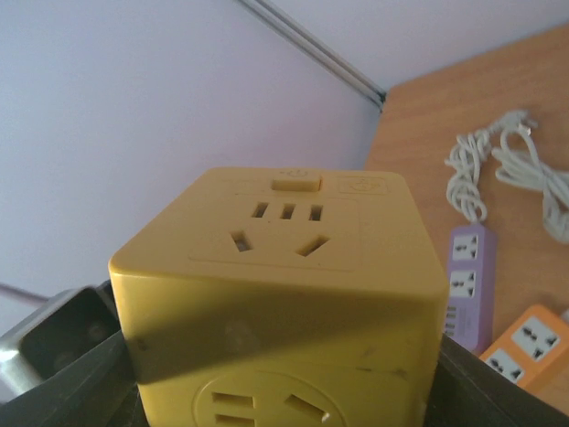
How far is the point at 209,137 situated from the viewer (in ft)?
2.182

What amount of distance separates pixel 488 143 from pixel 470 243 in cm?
16.3

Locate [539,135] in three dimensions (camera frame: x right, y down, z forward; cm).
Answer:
(34.3, -10.5, 48.2)

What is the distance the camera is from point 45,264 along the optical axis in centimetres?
54.4

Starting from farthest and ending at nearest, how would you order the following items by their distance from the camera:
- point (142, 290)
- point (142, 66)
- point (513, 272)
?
point (142, 66) > point (513, 272) > point (142, 290)

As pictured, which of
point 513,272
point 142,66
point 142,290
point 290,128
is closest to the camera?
point 142,290

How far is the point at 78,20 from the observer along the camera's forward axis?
21.87 inches

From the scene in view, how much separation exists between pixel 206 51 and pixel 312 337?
0.692 m

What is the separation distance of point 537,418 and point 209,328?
52mm

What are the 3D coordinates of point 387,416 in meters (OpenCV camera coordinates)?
(0.020, 0.039, 0.068)

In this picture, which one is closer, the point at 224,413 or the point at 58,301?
the point at 224,413

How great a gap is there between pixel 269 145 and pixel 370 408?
2.242 ft

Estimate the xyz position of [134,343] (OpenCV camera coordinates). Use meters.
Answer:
(-0.030, 0.026, 0.072)

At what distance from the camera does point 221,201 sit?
87 mm

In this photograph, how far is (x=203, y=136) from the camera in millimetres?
660

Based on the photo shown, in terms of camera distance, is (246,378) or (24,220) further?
(24,220)

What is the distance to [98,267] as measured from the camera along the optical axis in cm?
58.1

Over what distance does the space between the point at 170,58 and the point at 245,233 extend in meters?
0.648

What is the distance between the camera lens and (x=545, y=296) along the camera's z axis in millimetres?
406

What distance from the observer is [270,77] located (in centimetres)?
72.3

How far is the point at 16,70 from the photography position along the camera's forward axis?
52.1 cm

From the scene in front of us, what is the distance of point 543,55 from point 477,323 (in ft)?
1.323

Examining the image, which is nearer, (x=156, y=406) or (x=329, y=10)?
(x=156, y=406)
